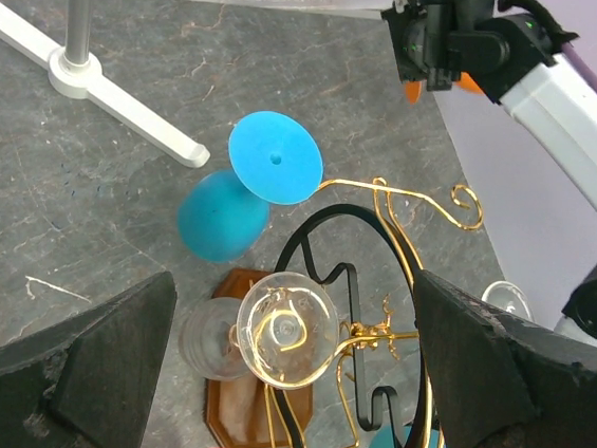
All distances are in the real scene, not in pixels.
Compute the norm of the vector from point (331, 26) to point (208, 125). approx. 345 millimetres
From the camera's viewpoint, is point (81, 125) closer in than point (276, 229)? yes
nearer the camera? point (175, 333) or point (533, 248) point (175, 333)
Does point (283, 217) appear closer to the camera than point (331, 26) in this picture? yes
